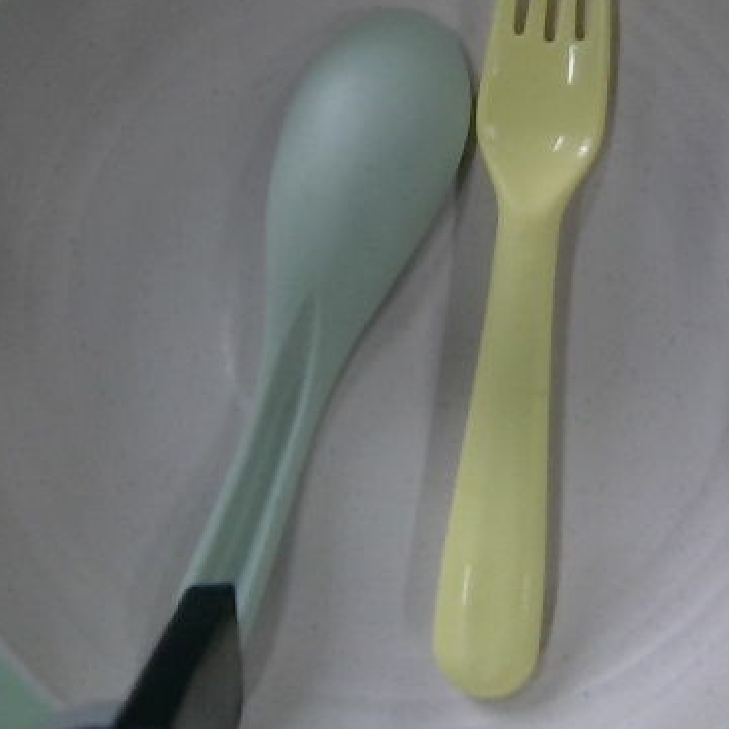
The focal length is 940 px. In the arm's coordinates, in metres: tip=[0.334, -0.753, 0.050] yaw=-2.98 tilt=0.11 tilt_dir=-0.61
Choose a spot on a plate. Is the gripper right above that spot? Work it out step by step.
Plate: pixel (71, 284)
Where the gripper would land: (506, 542)
Offset right in the image ≈ -0.091 m
Offset up in the image ≈ 0.055 m
Image right, in the arm's axes = (cos(yaw), sin(yaw)) = (cos(-2.98), sin(-2.98)) = (-0.987, -0.161)
Image up, in the arm's axes = (-sin(yaw), cos(yaw)) = (0.161, -0.987)
Move = offset right × image right + offset up × image up = -0.091 × (-0.987, -0.161) + 0.055 × (0.161, -0.987) = (0.099, -0.040) m
Goal = tip + move = (0.334, -0.753) + (0.099, -0.040) = (0.433, -0.793) m
Distance to move = √(0.099² + (-0.040)²) = 0.107 m
Lined up (within 0.02 m)? 0.107 ≥ 0.02, so no
